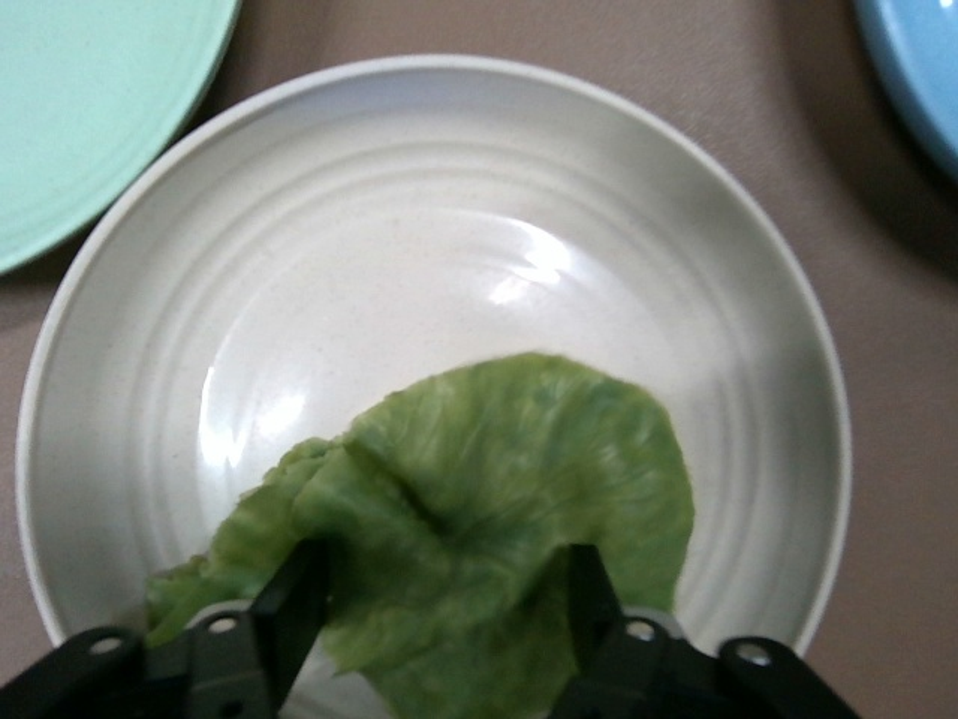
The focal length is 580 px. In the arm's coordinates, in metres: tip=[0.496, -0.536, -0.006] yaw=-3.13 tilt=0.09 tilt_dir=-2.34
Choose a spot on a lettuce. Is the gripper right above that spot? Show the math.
Lettuce: pixel (479, 508)
Spot straight below the gripper: (447, 585)
Error right in the image ≈ 0.008 m
Error up in the image ≈ 0.028 m
Image right, in the arm's axes = (cos(yaw), sin(yaw)) = (cos(-3.13), sin(-3.13)) = (-1.000, -0.012)
Image up, in the arm's axes = (-sin(yaw), cos(yaw)) = (0.012, -1.000)
Move = error right × image right + error up × image up = 0.008 × (-1.000, -0.012) + 0.028 × (0.012, -1.000) = (-0.008, -0.028) m
Goal = tip + move = (0.496, -0.536) + (-0.008, -0.028) = (0.488, -0.564) m
Distance to move = √((-0.008)² + (-0.028)²) = 0.029 m
Lined up (within 0.02 m)? 0.029 ≥ 0.02, so no
